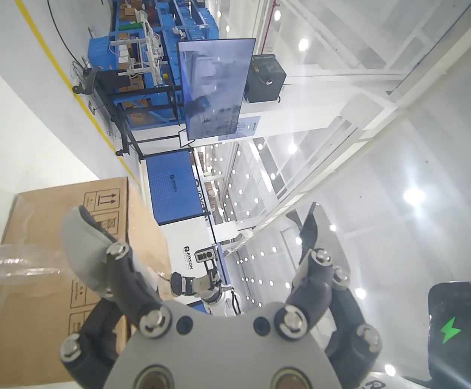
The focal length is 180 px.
How far do you reckon the spot at (277,202) is from the box located at (53,237) in meters? Leave out the unit.
Answer: 6.25
How far do you reckon the spot at (348,141) is from the spot at (136,128) in meters? Leave out the unit.
Answer: 4.78
How far do you reckon the spot at (314,178) is from the spot at (90,183) in meters? Leave out the unit.
Answer: 5.64
How far do you reckon the spot at (65,88) is from the spot at (134,233) in meters? Leave out the unit.
Answer: 2.03
Pick the farther one: the box located at (53,237) or the spot at (136,128).
Answer: spot at (136,128)
Which one is closer up, the spot at (277,202) or the spot at (134,233)?
Answer: spot at (134,233)
Depth of the spot at (348,141) from the viewer in meters? Leave out the unit.
Answer: 4.59
